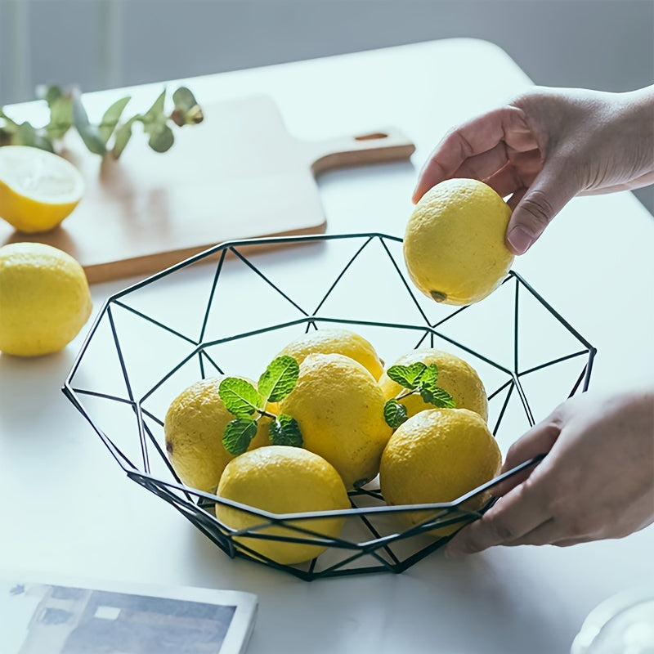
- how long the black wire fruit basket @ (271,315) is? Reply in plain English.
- The physical length of the black wire fruit basket @ (271,315) comes to roughly 32.2 centimeters.
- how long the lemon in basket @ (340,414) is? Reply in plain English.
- The physical length of the lemon in basket @ (340,414) comes to roughly 7.0 centimeters.
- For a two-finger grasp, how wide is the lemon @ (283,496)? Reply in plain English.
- The breadth of the lemon @ (283,496) is about 6.2 centimeters.
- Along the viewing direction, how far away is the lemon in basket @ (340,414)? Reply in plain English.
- The photo places the lemon in basket @ (340,414) at a depth of 74.6 centimeters.
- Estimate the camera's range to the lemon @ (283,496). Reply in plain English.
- The camera's distance to the lemon @ (283,496) comes out to 71.0 centimeters.
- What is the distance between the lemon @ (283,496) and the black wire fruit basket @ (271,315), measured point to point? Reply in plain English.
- The distance separating the lemon @ (283,496) and the black wire fruit basket @ (271,315) is roughly 28.1 centimeters.
